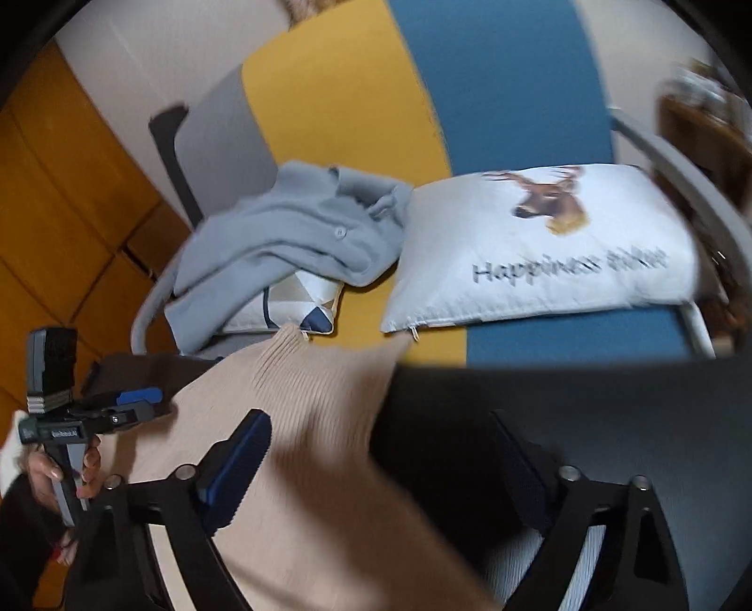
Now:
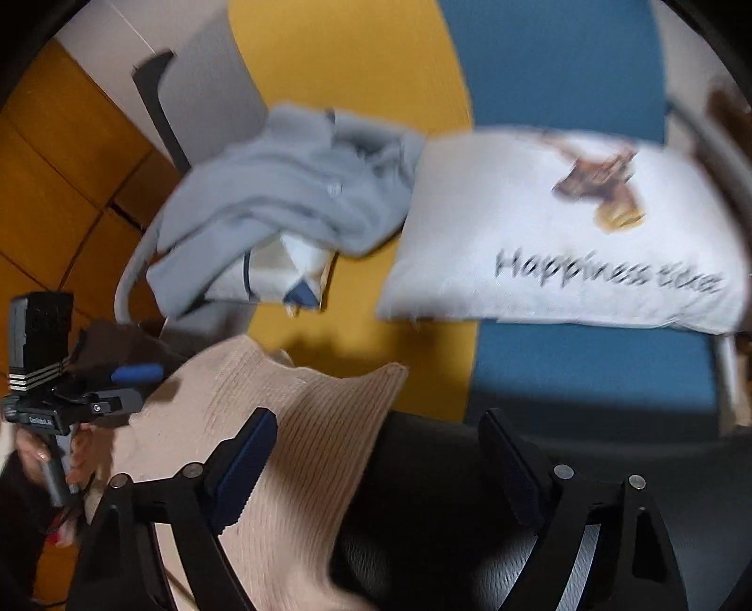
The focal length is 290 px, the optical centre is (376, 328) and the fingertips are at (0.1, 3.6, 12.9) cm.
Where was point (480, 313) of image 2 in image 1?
[466, 314]
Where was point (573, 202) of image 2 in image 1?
[531, 217]
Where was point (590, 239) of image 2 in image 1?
[548, 243]
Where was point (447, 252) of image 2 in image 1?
[435, 270]
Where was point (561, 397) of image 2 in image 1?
[544, 374]
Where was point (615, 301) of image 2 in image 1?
[575, 288]
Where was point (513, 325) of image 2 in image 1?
[495, 323]
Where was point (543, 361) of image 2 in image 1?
[524, 349]
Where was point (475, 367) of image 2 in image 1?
[468, 362]
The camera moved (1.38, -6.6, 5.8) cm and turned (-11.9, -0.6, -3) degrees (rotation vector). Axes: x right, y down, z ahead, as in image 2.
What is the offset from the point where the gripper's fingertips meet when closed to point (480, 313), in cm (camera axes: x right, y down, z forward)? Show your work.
Match in image 1: (466, 314)
Lens distortion: small
Corrected for the turn = (466, 314) rotated by (11.9, 0.6, 3) degrees = (474, 257)
Shift in y = 257 - 313 = -56 px
Pixels from centre = 257 - 328 = -71 px
Depth = (focal length × move down - pixels from centre × move ahead) / shift = (290 × (-6.6) - (-71) × 5.8) / (-56) = (-1914 - (-411.8)) / (-56) = -1502.2 / (-56) = 26.8 cm
Right of the camera ≈ 10.1 cm
Down from the camera ≈ -1.5 cm
From the fingertips = (right, down, depth) - fingertips = (10.1, -1.5, 26.8) - (0.1, 3.6, 12.9) = (10.0, -5.1, 13.9) cm
Would closing now pinch that exact spot? no
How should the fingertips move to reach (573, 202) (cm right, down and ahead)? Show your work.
Match in image 1: (531, 217)
Lens distortion: too large to triangulate
Depth by eye ≈ 20.6 cm
Right of the camera ≈ 18.5 cm
Down from the camera ≈ -11.9 cm
From the fingertips = (right, down, depth) - fingertips = (18.5, -11.9, 20.6) - (0.1, 3.6, 12.9) = (18.4, -15.5, 7.7) cm
Would closing now pinch that exact spot? no
